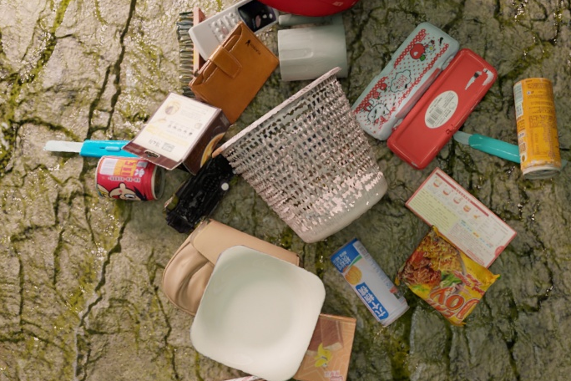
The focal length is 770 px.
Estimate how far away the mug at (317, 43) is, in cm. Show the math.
Edge pixels: (277, 47), (346, 47)
True size across the line of sight ≈ 10.8 cm
Apparent size = 346 − 277 = 69 px
Distance = focal length × true size ÷ apparent size = 770 × 10.8 ÷ 69 = 120.5 cm
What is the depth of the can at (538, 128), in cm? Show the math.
Edge pixels: (531, 78), (542, 178)
True size across the line of sight ≈ 15.2 cm
Apparent size = √((542 − 531)² + (178 − 78)²) = 101 px
Distance = focal length × true size ÷ apparent size = 770 × 15.2 ÷ 101 = 115.9 cm
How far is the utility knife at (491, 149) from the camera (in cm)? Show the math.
Edge pixels: (453, 135), (520, 155)
True size across the line of sight ≈ 10.7 cm
Apparent size = √((520 − 453)² + (155 − 135)²) = 70 px
Distance = focal length × true size ÷ apparent size = 770 × 10.7 ÷ 70 = 117.7 cm
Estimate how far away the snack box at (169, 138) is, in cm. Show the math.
Edge pixels: (203, 102), (158, 166)
True size across the line of sight ≈ 11.9 cm
Apparent size = √((203 − 158)² + (166 − 102)²) = 78 px
Distance = focal length × true size ÷ apparent size = 770 × 11.9 ÷ 78 = 117.5 cm
